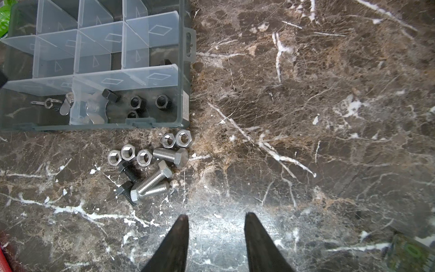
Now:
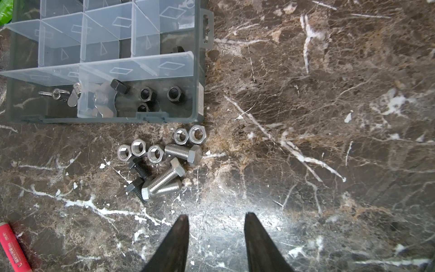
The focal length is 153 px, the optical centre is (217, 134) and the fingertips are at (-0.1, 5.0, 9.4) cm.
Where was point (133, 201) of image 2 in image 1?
[123, 204]
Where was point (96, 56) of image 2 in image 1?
[89, 68]
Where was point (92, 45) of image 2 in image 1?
[85, 58]
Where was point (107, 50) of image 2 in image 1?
[99, 62]
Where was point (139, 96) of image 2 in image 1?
[129, 104]
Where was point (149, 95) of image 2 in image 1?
[139, 103]
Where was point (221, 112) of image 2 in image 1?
[205, 118]
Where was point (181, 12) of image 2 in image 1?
[167, 29]
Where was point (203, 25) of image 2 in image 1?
[186, 41]
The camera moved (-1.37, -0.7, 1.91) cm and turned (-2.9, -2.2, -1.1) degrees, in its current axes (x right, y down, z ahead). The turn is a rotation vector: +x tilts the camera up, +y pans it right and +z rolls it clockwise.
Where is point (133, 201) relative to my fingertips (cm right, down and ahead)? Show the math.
In image 1: (123, 204)
Lens distortion: small
Corrected for the turn = (123, 204) rotated by (2.9, 2.2, 1.1) degrees = (132, 192)
Parallax in y = 192 - 201 = -9 px, too small to triangulate
Depth ≈ 23.2 cm
Right of the camera ≈ -12.7 cm
Down from the camera ≈ 9.4 cm
Offset = (right, down, depth) - fingertips = (-12.7, 9.4, 23.2) - (-0.1, 5.0, 9.4) = (-12.6, 4.4, 13.8) cm
Would closing now pinch that exact spot? no
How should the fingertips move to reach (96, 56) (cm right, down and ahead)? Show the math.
In image 1: (89, 68)
Lens distortion: small
Corrected for the turn = (89, 68) rotated by (2.9, 2.2, 1.1) degrees = (97, 58)
Parallax in y = 58 - 56 = 2 px, too small to triangulate
Depth ≈ 20.8 cm
Right of the camera ≈ -16.5 cm
Down from the camera ≈ -10.0 cm
Offset = (right, down, depth) - fingertips = (-16.5, -10.0, 20.8) - (-0.1, 5.0, 9.4) = (-16.4, -15.0, 11.4) cm
Would closing now pinch that exact spot? no
